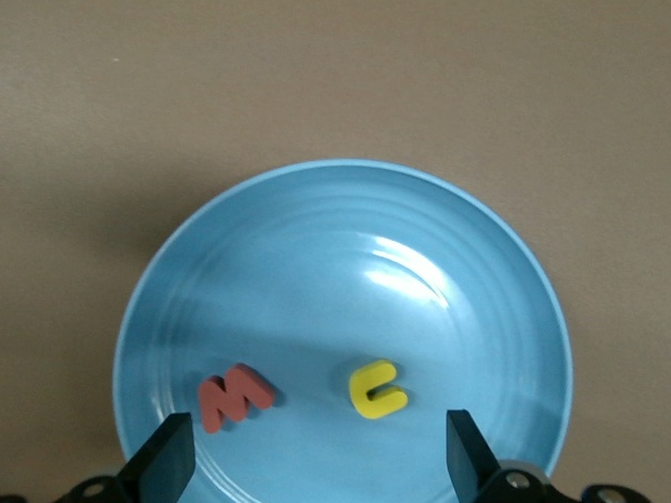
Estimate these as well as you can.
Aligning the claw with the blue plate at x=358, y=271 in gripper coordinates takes 16 mm right and 50 mm up.
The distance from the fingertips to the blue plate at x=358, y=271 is 68 mm.
